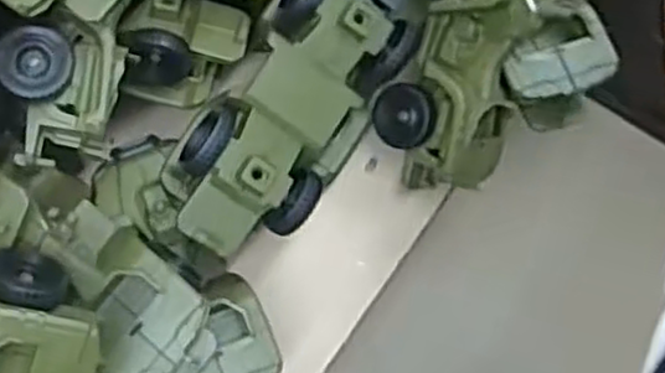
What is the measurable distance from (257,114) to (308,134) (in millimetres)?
35

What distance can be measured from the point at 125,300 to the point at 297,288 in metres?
0.155

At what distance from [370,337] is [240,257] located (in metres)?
0.845

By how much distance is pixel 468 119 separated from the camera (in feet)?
1.947

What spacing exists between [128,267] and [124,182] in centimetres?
8.5

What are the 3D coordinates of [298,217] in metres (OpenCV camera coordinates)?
(-0.021, 0.018, 0.531)

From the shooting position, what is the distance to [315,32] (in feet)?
1.767

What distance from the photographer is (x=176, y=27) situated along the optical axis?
0.535 metres

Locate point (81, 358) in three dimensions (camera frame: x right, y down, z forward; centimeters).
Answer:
(-12.6, 8.7, 42.9)

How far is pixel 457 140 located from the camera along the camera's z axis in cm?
59.6

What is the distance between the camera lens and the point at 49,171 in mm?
494

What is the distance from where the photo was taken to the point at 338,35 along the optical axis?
0.540 metres

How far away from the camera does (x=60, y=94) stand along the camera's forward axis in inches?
18.14

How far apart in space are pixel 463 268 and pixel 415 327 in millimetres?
130

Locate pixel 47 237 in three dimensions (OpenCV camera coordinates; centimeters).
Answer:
(-16.7, 3.1, 49.6)

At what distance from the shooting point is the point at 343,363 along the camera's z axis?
1.477m

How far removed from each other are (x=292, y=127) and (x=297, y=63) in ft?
0.130

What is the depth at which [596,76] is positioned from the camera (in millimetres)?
630
